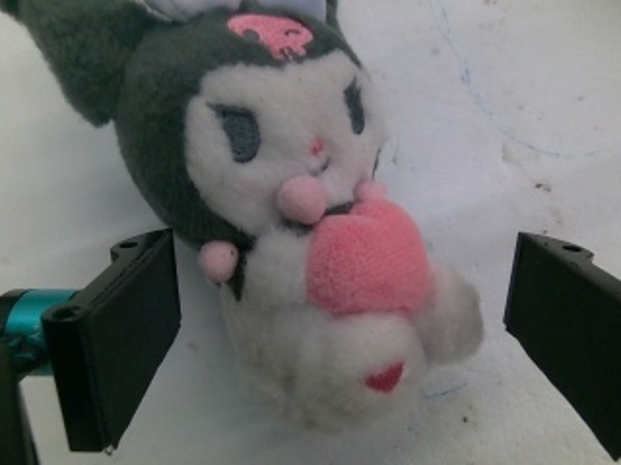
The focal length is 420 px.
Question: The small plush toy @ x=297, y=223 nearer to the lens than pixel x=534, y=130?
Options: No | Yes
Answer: Yes

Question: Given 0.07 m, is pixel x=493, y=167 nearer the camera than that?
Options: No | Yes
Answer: No

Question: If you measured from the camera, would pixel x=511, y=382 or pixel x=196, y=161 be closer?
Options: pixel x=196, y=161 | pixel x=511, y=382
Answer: pixel x=196, y=161

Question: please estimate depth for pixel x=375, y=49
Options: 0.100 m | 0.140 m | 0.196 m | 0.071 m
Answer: 0.140 m

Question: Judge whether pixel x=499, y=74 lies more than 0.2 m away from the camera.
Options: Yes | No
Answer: No

